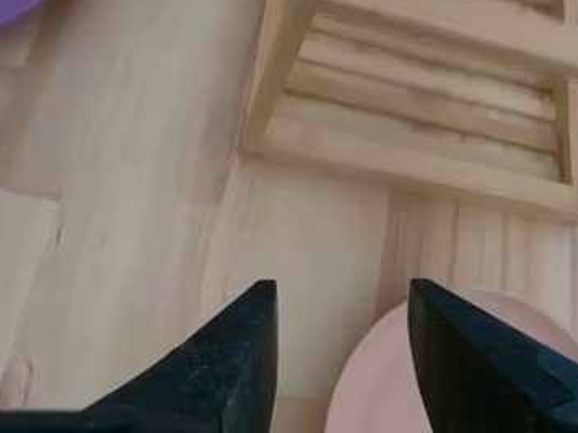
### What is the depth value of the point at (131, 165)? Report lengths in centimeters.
Approx. 33.1 centimeters.

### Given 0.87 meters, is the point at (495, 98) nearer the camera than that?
Yes.

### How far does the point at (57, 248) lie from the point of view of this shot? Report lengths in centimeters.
Approx. 30.8 centimeters.

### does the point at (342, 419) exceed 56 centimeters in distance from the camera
No.

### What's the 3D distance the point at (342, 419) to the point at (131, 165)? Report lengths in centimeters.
Approx. 20.1 centimeters.

